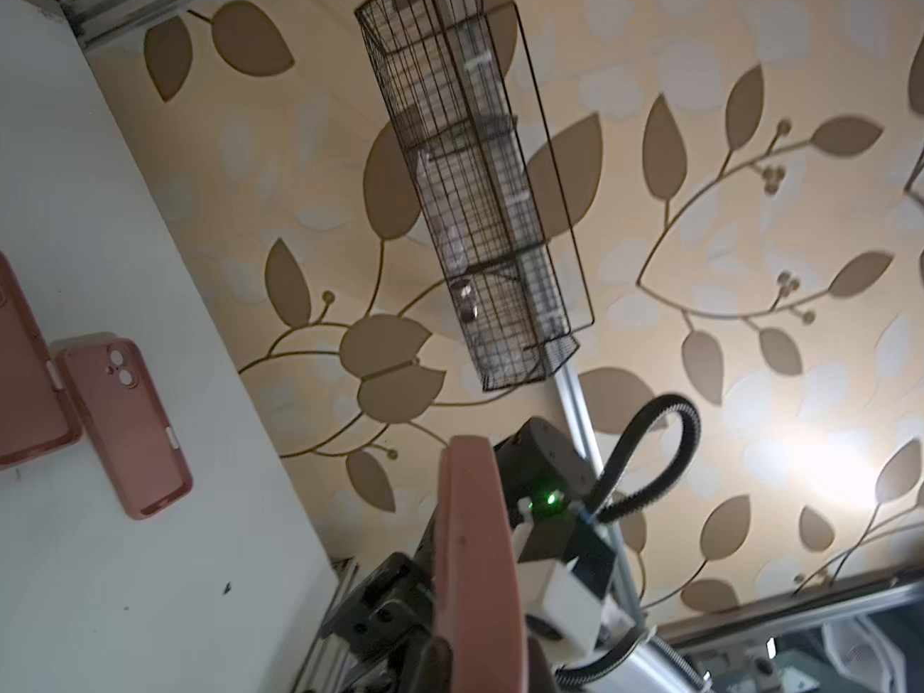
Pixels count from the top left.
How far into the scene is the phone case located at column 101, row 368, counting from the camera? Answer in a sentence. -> From the viewpoint of this photo, the phone case located at column 101, row 368 is 41.9 centimetres away.
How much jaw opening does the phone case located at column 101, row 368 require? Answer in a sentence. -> Edge to edge, the phone case located at column 101, row 368 spans 7.2 centimetres.
